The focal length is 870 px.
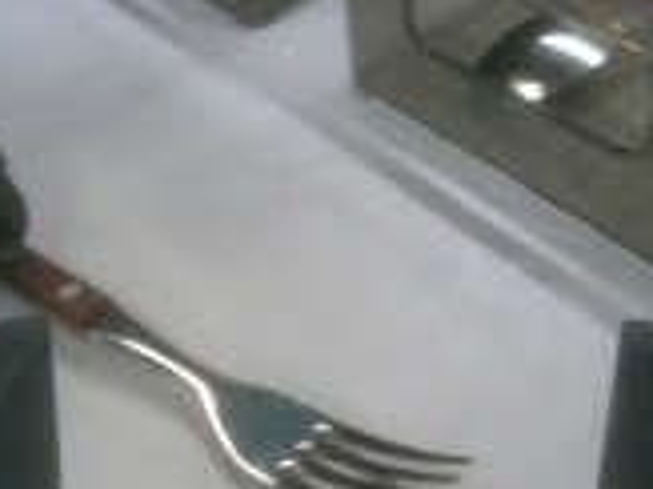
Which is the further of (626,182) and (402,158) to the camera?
(402,158)

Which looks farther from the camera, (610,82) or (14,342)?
(610,82)

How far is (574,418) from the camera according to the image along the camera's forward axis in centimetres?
21.2

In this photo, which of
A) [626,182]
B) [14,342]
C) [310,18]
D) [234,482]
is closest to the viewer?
[14,342]

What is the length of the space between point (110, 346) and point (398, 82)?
12.6 centimetres

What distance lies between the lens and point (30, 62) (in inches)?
13.47

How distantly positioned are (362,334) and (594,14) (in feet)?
0.315

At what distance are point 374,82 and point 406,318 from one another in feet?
0.316

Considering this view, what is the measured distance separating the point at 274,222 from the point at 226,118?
0.056 m

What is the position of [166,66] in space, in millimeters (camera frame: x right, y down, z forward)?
(-61, -67, 332)

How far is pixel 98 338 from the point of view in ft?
0.780

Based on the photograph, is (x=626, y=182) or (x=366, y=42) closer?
(x=626, y=182)

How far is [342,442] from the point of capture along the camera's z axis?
0.210 meters

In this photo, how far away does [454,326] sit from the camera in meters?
0.235

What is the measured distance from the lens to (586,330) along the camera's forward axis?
0.231 meters

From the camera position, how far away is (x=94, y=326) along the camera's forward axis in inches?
9.35

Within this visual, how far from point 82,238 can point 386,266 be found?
3.77 inches

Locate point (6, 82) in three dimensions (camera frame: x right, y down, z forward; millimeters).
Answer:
(-124, -63, 333)

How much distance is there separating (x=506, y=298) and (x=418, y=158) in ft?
0.206

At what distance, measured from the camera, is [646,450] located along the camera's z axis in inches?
3.72

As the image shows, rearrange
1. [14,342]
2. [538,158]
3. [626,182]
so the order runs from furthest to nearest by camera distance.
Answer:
[538,158] > [626,182] > [14,342]

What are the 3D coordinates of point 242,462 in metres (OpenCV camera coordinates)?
(-0.021, 0.054, 0.210)

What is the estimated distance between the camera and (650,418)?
0.094 meters
